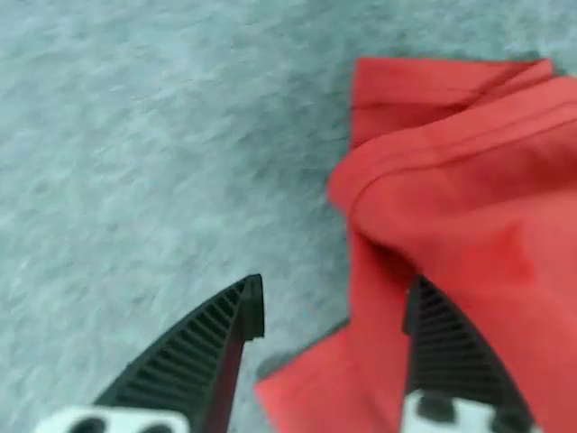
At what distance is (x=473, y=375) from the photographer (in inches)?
3.18

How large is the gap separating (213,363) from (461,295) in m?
0.112

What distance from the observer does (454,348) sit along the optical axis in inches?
3.46

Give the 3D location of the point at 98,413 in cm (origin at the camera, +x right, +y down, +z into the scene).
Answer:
(-3.3, 3.6, 7.4)

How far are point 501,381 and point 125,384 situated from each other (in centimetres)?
7.5

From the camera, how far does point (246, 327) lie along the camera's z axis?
122mm

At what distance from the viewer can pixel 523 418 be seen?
0.070m

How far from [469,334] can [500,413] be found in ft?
0.071

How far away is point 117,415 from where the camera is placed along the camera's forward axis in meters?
0.074

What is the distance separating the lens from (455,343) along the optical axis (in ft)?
0.294

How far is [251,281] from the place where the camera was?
5.00 inches

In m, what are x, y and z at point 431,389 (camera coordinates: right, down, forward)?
(0.029, 0.033, 0.078)

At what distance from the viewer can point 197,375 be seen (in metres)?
0.091

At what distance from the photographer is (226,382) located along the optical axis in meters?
0.101

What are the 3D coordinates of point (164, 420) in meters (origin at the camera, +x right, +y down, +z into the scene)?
(-0.021, 0.038, 0.076)
